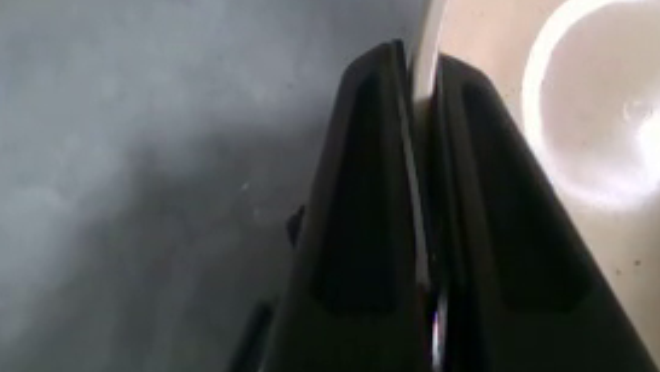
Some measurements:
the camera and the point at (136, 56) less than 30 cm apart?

Nope.

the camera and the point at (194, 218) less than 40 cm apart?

Nope.

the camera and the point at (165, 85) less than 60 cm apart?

Nope.

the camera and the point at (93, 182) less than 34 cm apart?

Nope.

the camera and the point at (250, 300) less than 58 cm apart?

Nope.

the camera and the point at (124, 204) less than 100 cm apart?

Yep.

